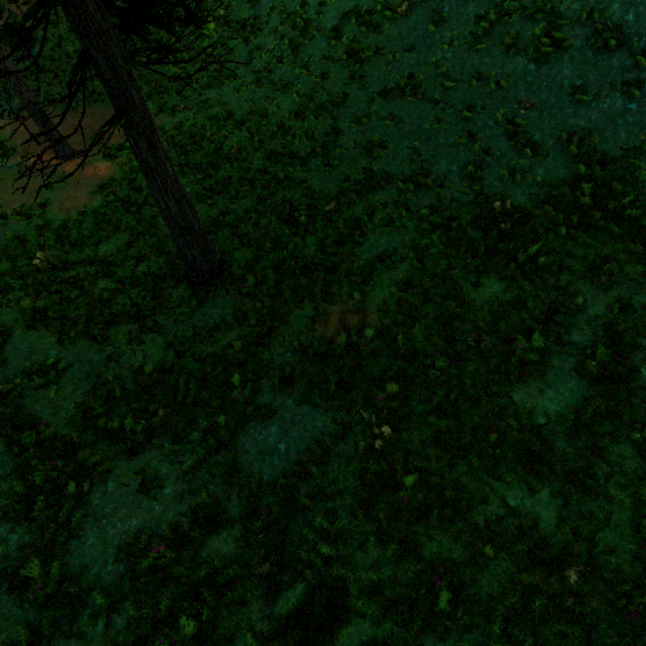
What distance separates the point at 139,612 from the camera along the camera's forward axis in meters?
6.04

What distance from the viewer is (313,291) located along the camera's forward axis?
10816mm

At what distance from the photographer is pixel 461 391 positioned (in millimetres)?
7608

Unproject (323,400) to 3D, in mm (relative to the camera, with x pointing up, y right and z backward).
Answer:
(-1446, 6, -8394)

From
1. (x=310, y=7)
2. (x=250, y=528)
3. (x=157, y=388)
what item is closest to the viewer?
(x=250, y=528)

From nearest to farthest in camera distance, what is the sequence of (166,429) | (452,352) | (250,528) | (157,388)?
(250,528) → (452,352) → (166,429) → (157,388)

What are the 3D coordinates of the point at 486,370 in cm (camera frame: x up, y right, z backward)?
(-82, 289, -776)

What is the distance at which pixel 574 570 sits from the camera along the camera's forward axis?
19.3 ft

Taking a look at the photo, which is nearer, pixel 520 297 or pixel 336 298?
pixel 520 297

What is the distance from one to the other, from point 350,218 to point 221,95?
10.4 m

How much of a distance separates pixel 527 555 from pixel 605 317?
14.7ft

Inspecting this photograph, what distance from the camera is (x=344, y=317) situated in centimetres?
983

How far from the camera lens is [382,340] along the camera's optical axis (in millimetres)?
8905

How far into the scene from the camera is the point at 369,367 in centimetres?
854

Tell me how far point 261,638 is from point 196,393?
477cm

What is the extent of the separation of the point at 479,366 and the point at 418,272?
2826 millimetres

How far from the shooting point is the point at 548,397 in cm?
728

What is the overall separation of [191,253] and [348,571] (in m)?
8.46

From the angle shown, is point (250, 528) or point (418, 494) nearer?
point (418, 494)

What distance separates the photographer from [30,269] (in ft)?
47.3

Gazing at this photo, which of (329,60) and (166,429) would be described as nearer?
(166,429)

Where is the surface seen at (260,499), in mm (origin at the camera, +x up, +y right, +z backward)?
(-2942, -1045, -7556)

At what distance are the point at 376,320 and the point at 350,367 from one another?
135 cm
